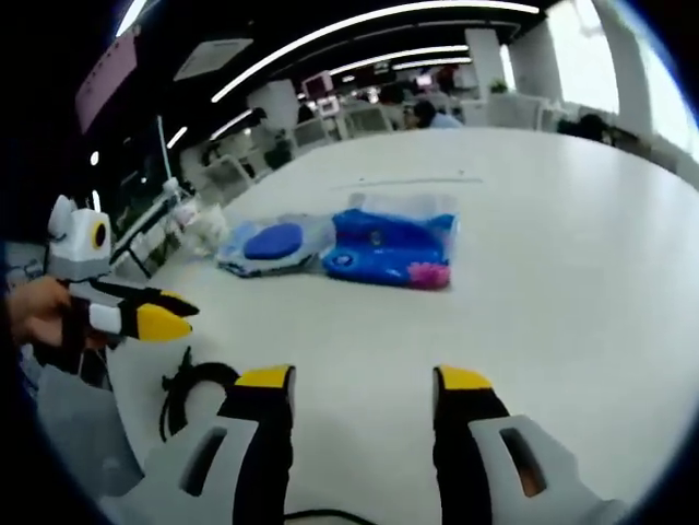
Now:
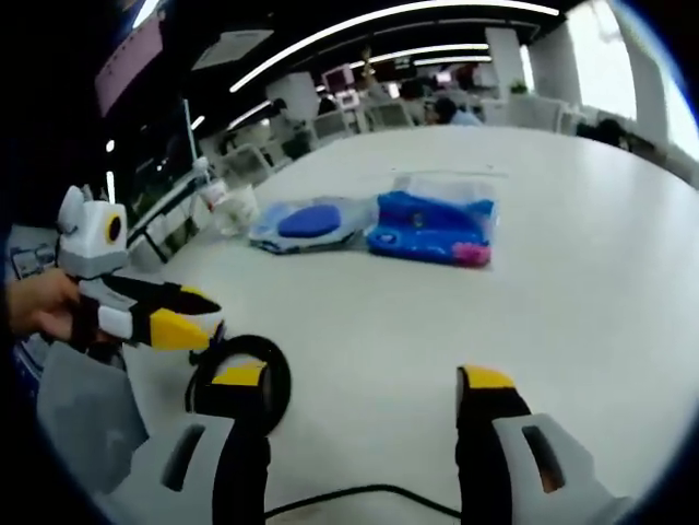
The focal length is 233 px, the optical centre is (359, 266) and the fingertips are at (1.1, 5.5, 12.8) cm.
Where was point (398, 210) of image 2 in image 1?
[354, 229]
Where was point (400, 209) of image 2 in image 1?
[356, 228]
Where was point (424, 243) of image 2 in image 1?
[381, 264]
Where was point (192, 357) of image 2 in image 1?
[165, 382]
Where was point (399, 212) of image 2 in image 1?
[355, 231]
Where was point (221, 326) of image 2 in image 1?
[187, 353]
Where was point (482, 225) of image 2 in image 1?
[442, 241]
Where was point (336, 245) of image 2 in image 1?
[295, 268]
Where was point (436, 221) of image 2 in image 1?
[394, 238]
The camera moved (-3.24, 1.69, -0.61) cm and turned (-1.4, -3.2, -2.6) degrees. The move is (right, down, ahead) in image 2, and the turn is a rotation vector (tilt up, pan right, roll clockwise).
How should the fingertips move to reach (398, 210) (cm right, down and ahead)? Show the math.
In image 1: (354, 229)
Lens distortion: small
Without the rotation = (354, 229) rotated by (1.4, 3.2, 2.6) degrees = (369, 223)
Disparity in x = 369 - 398 = -29 px
Pixels from centre = 369 - 359 = 10 px
Depth = (focal length · move right - pixels from centre · move ahead) / disparity = (233 · (-3.24) - 10 · (-0.61)) / (-29) = (-754.92 - (-6.1)) / (-29) = -748.82 / (-29) = 25.8 cm
Right of the camera ≈ 4.4 cm
Down from the camera ≈ -6.4 cm
Offset = (right, down, depth) - fingertips = (4.4, -6.4, 25.8) - (1.1, 5.5, 12.8) = (3.3, -11.9, 13.0) cm
Would closing now pinch that exact spot? no
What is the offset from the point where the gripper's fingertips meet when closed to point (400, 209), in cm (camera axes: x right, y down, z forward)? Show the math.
In image 1: (356, 228)
Lens distortion: small
Without the rotation = (356, 228) rotated by (1.4, 3.2, 2.6) degrees = (371, 222)
Disparity in x = 371 - 400 = -29 px
Pixels from centre = 371 - 359 = 12 px
Depth = (focal length · move right - pixels from centre · move ahead) / disparity = (233 · (-3.24) - 12 · (-0.61)) / (-29) = (-754.92 - (-7.32)) / (-29) = -747.6 / (-29) = 25.8 cm
Right of the camera ≈ 4.6 cm
Down from the camera ≈ -6.5 cm
Offset = (right, down, depth) - fingertips = (4.6, -6.5, 25.8) - (1.1, 5.5, 12.8) = (3.5, -12.0, 13.0) cm
Would closing now pinch that exact spot? no
